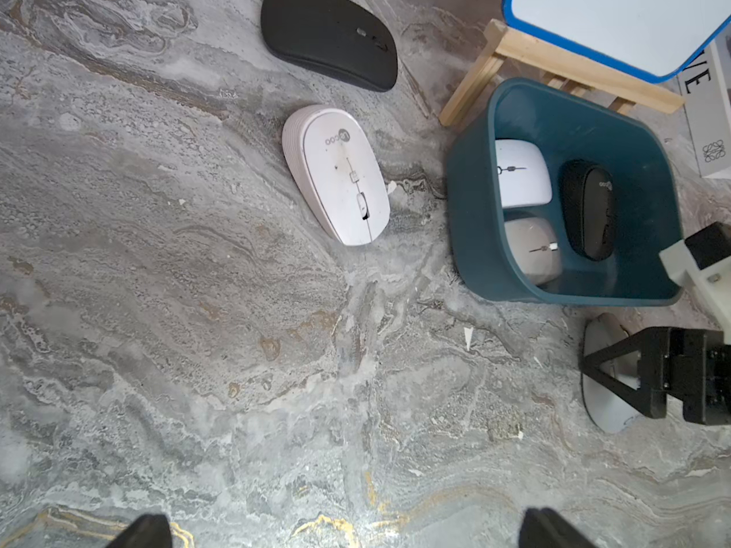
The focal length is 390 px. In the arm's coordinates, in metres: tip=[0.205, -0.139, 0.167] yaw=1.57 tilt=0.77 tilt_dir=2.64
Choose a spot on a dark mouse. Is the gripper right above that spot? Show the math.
Dark mouse: at (588, 209)
Spot straight below the gripper: (236, 439)
Gap right in the image ≈ 0.317 m
Gap up in the image ≈ 0.184 m
Image right, in the arm's axes = (cos(yaw), sin(yaw)) = (cos(1.57), sin(1.57)) = (0.001, 1.000)
Image up, in the arm's axes = (-sin(yaw), cos(yaw)) = (-1.000, 0.001)
Move = gap right × image right + gap up × image up = 0.317 × (0.001, 1.000) + 0.184 × (-1.000, 0.001) = (-0.184, 0.317) m
New position = tip + move = (0.205, -0.139) + (-0.184, 0.317) = (0.021, 0.178) m
Length of the move = √((-0.184)² + 0.317²) = 0.367 m
Lined up (within 0.02 m)? 0.367 ≥ 0.02, so no
